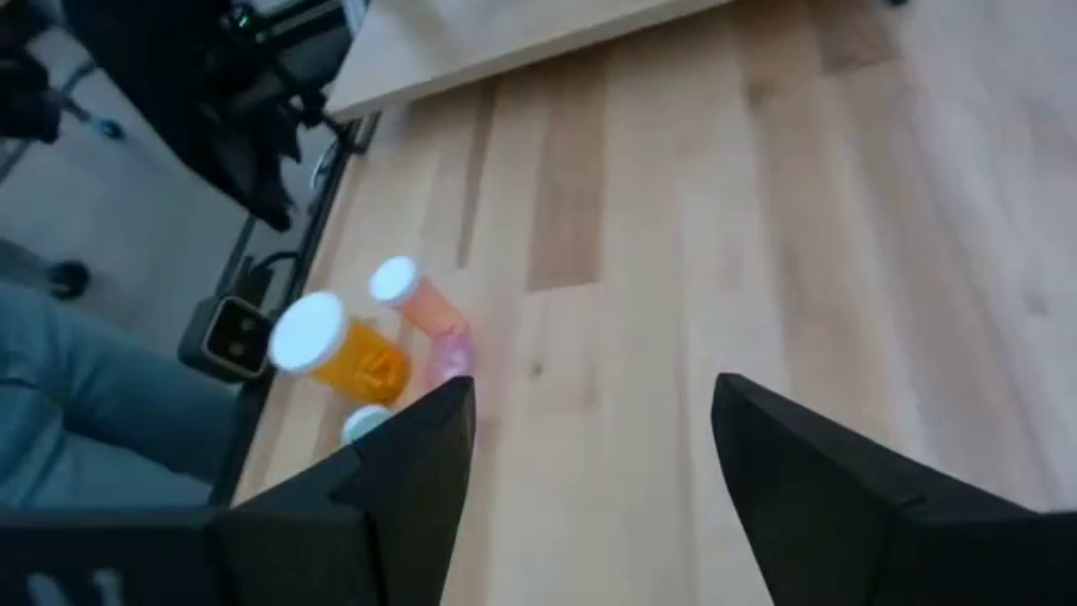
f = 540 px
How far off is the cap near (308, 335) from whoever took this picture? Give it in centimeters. Close to 27.2 centimeters.
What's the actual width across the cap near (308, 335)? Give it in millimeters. roughly 45 millimeters
